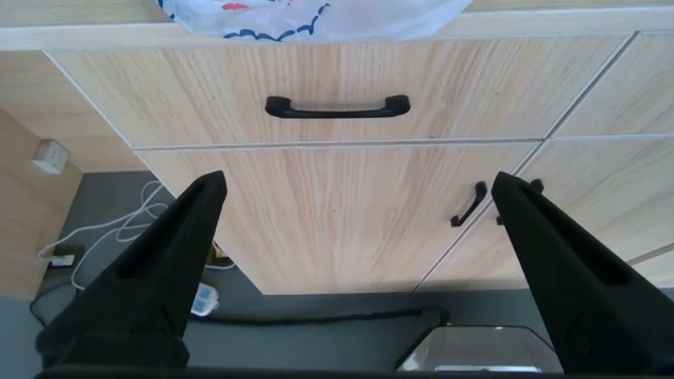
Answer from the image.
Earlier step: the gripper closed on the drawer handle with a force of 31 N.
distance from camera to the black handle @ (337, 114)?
About 0.312 m

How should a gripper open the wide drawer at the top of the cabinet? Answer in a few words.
Grasp its handle and pull straight out.

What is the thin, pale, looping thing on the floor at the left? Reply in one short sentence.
It is a white electrical cable.

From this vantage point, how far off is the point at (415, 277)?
About 0.867 m

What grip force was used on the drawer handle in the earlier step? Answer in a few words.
31 N

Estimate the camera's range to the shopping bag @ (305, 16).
About 0.204 m

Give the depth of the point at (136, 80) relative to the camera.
About 0.294 m

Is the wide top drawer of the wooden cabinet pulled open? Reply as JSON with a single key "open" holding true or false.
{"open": false}

